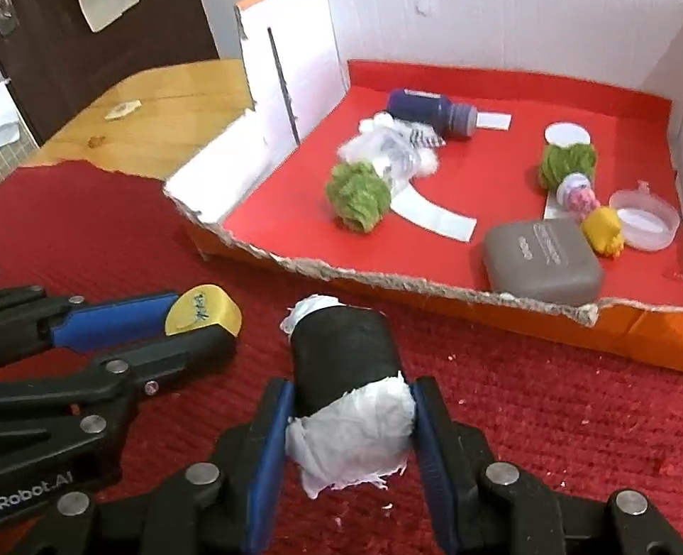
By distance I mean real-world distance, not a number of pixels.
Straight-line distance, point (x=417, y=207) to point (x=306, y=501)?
~156 mm
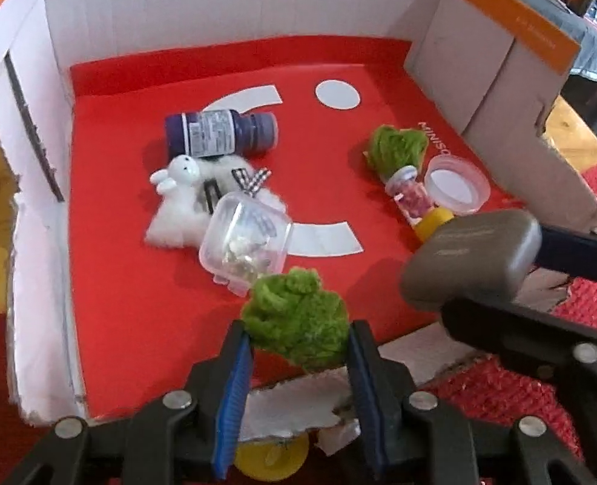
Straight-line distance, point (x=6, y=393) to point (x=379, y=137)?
~226 mm
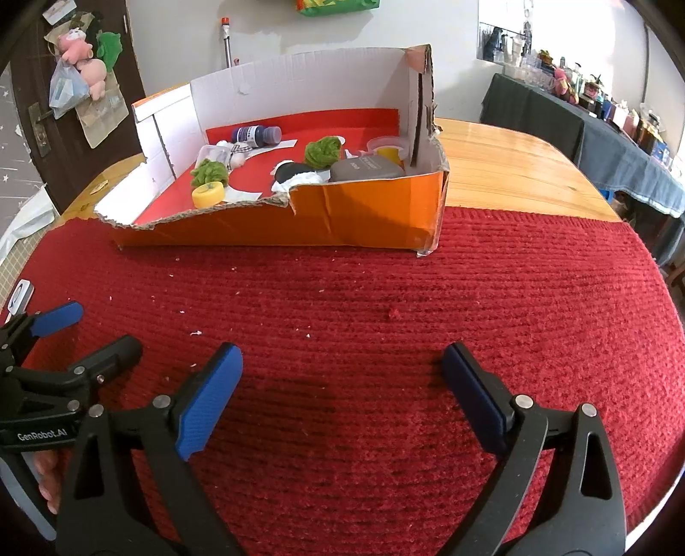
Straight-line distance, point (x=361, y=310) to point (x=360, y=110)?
~244 mm
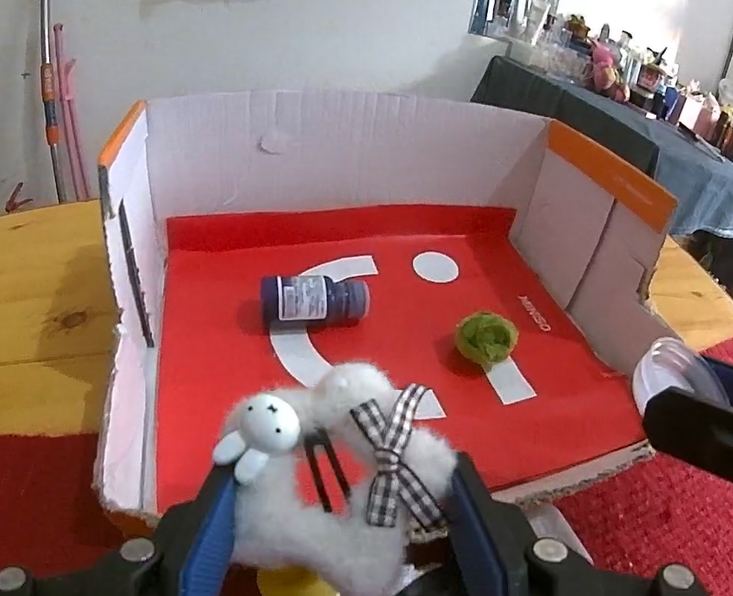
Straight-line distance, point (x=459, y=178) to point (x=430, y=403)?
~172 mm
